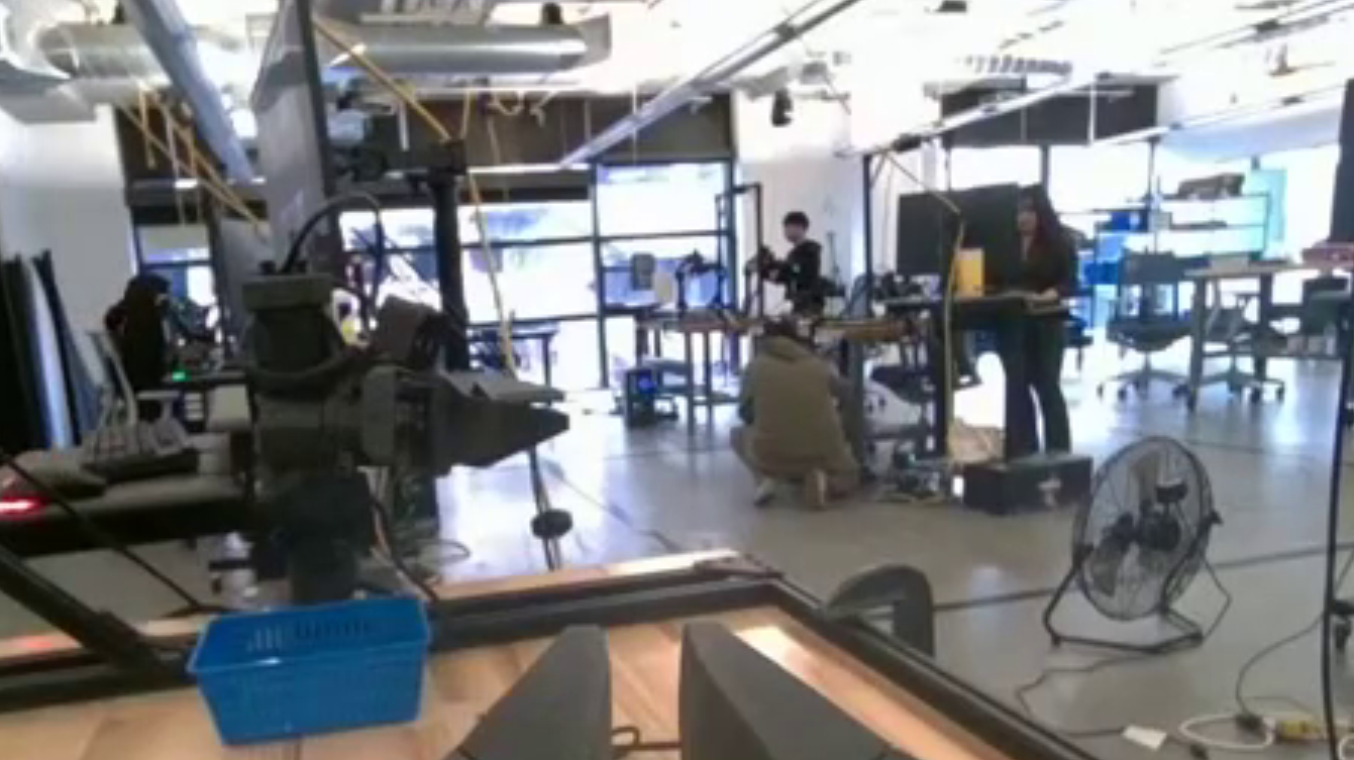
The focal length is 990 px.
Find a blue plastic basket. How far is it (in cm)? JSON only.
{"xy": [307, 670], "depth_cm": 61.5}
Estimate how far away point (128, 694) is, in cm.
72.1
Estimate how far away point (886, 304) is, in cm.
473.0
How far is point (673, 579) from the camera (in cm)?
86.9
